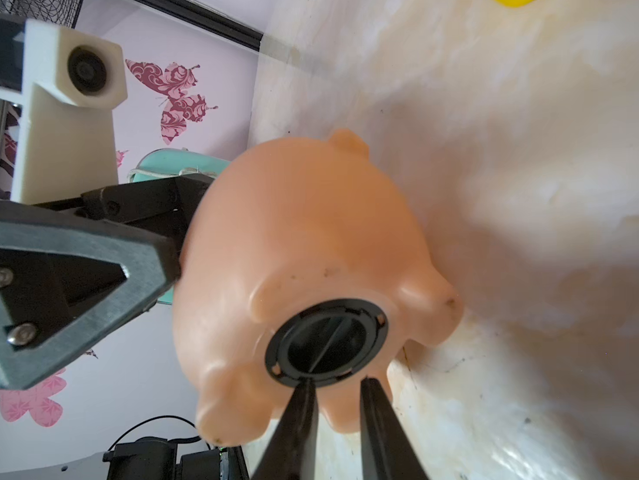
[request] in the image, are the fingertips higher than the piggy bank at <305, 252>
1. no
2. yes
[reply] 1.
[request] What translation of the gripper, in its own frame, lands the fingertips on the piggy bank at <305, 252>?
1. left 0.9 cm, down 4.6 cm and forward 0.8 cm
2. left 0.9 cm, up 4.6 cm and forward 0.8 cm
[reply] 2.
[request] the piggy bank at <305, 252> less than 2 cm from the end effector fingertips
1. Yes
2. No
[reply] 2.
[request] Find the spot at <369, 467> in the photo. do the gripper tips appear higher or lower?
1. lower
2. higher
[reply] 2.
